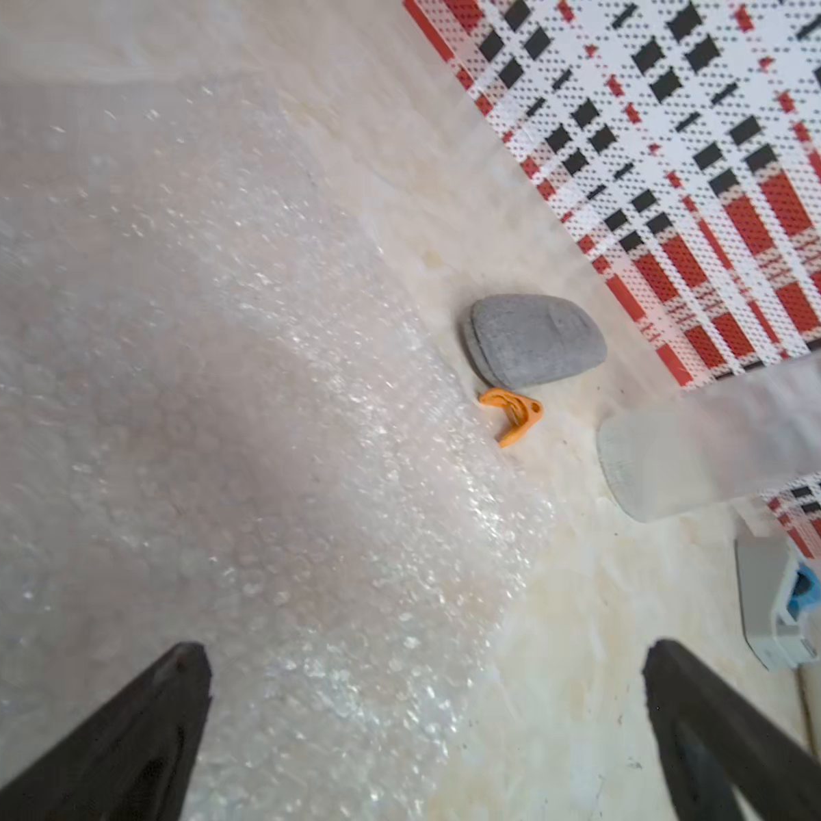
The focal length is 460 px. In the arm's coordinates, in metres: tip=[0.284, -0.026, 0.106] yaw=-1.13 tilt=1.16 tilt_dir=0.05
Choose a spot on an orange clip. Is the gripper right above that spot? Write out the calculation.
Orange clip: at (523, 412)
Spot straight below the gripper: (244, 681)
Error right in the picture ≈ 0.155 m
Error up in the picture ≈ 0.149 m
Picture right, in the arm's axes = (cos(yaw), sin(yaw)) = (cos(-1.13), sin(-1.13)) = (0.427, -0.904)
Picture up, in the arm's axes = (-sin(yaw), cos(yaw)) = (0.904, 0.427)
Move = error right × picture right + error up × picture up = 0.155 × (0.427, -0.904) + 0.149 × (0.904, 0.427) = (0.201, -0.076) m
Target = tip + move = (0.284, -0.026) + (0.201, -0.076) = (0.485, -0.102) m
Length of the move = √(0.201² + (-0.076)²) = 0.215 m
Lined up (within 0.02 m)? 0.215 ≥ 0.02, so no
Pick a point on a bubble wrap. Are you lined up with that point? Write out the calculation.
Bubble wrap: at (122, 429)
Spot straight below the gripper: (244, 681)
Error right in the picture ≈ -0.058 m
Error up in the picture ≈ 0.069 m
Picture right, in the arm's axes = (cos(yaw), sin(yaw)) = (cos(-1.13), sin(-1.13)) = (0.427, -0.904)
Picture up, in the arm's axes = (-sin(yaw), cos(yaw)) = (0.904, 0.427)
Move = error right × picture right + error up × picture up = -0.058 × (0.427, -0.904) + 0.069 × (0.904, 0.427) = (0.038, 0.082) m
Target = tip + move = (0.284, -0.026) + (0.038, 0.082) = (0.322, 0.056) m
Length of the move = √(0.038² + 0.082²) = 0.090 m
Lined up (within 0.02 m)? 0.090 ≥ 0.02, so no
